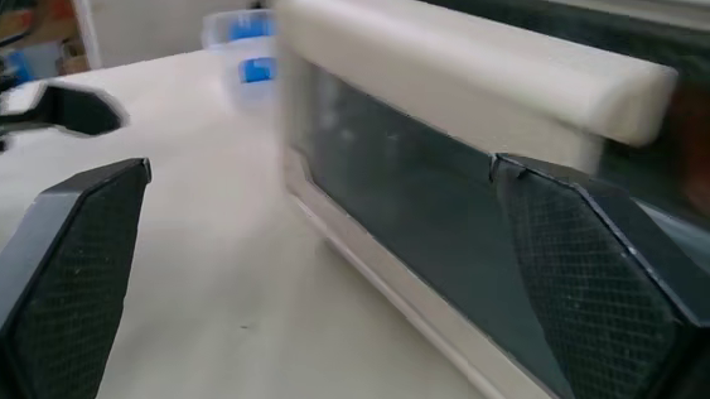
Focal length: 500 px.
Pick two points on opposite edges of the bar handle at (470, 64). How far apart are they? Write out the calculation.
Real span ≈ 3.8 cm
Opposite edges: (452, 135), (483, 19)
Apparent span = √((483 − 452)² + (135 − 19)²) = 120 px
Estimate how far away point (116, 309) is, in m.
0.084
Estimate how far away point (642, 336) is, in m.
0.061
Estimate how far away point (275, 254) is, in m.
0.328
